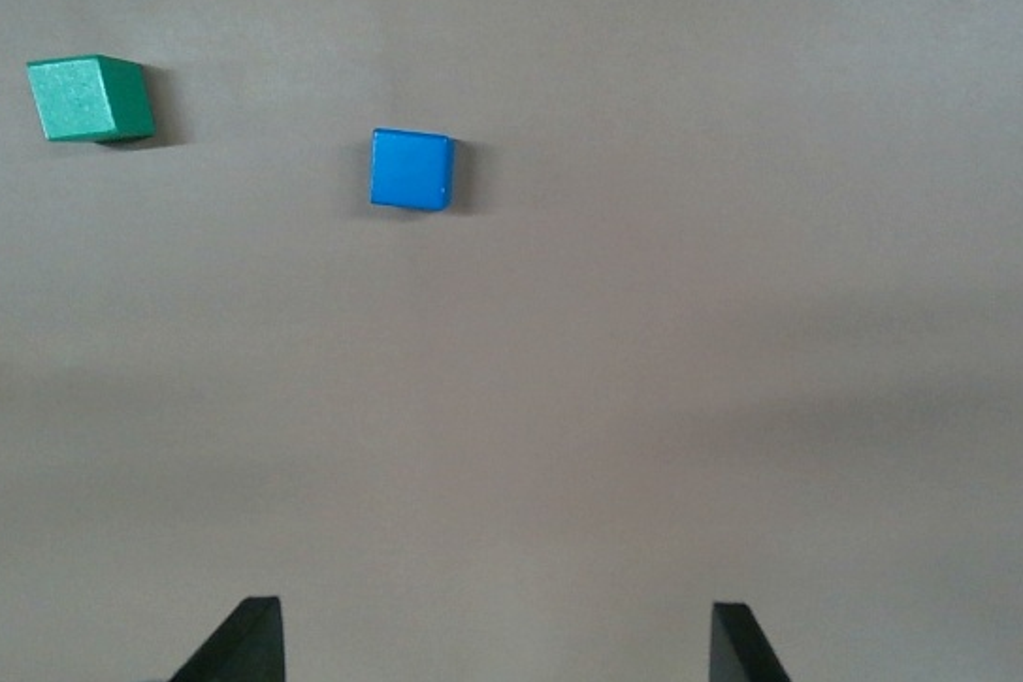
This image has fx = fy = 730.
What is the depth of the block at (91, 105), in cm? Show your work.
Actual size ~ 5.0 cm
Edges: (86, 57), (95, 140)
Size in the image = sqrt((95 - 86)**2 + (140 - 57)**2) = 83 px
Depth = focal length * actual size / size in the image = 730 * 5.0 / 83 = 44.0 cm
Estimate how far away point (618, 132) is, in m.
0.524
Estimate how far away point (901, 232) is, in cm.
54.2
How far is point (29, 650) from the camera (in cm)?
62.8
